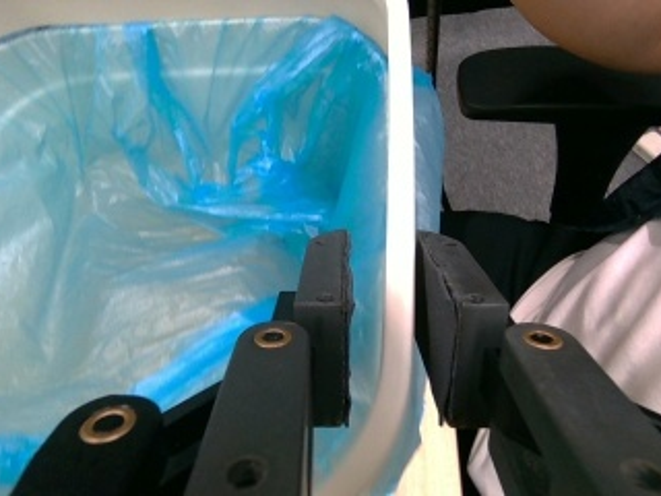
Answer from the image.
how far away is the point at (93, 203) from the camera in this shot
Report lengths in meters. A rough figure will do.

0.21 m

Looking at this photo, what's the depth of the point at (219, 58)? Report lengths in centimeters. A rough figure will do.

18 cm

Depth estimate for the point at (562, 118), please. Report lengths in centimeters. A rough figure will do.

44 cm

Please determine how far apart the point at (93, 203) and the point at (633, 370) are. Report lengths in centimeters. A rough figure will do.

35 cm

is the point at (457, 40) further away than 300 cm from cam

no

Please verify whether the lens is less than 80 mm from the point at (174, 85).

no

